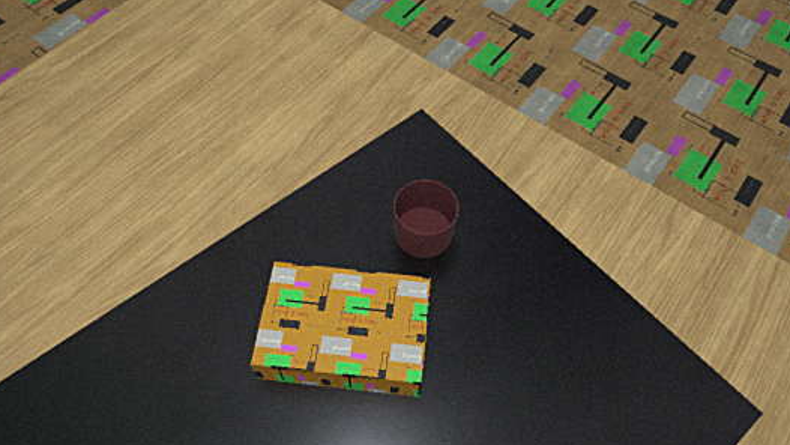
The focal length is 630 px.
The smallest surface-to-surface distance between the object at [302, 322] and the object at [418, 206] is 37 mm.
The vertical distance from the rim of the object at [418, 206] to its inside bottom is 45 mm.
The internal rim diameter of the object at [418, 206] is 58 mm.
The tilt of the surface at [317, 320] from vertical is 90°.
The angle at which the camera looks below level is 59°.
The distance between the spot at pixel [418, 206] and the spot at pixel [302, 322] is 175 mm.
